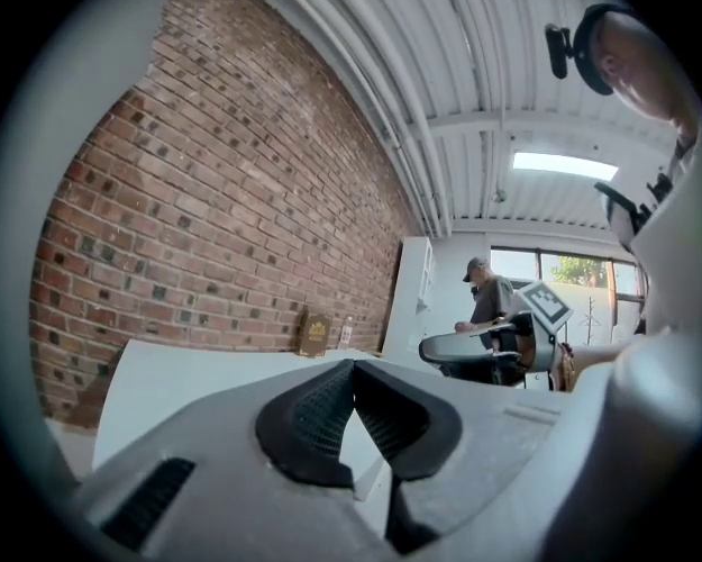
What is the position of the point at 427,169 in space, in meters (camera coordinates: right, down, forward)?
(0.805, -1.179, 1.504)

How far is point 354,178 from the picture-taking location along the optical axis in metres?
1.059

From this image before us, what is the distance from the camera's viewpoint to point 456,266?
2546 millimetres

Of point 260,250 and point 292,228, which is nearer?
point 260,250

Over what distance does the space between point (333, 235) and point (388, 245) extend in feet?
2.558

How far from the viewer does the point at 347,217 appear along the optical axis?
105.5 centimetres

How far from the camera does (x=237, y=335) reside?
0.581 meters

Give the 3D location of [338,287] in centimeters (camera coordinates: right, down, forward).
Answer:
(-7.8, 3.9, 106.1)

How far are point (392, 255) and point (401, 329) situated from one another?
2.448ft

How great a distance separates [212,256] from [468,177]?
2646 mm

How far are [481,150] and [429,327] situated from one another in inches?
98.55

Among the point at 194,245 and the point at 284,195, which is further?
the point at 284,195

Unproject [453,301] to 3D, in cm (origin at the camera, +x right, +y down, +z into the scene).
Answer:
(162.2, 33.5, 244.8)

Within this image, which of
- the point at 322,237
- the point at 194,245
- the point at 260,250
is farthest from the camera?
the point at 322,237

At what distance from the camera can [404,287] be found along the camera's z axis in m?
1.660

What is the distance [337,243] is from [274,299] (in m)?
0.501

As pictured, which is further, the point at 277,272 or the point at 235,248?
the point at 277,272

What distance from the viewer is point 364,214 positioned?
47.49 inches

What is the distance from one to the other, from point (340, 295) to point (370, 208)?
714 millimetres

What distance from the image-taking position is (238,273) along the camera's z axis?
0.570m

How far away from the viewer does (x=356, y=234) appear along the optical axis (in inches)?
45.34

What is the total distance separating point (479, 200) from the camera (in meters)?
2.038

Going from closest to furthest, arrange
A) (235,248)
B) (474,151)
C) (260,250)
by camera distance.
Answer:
1. (235,248)
2. (260,250)
3. (474,151)
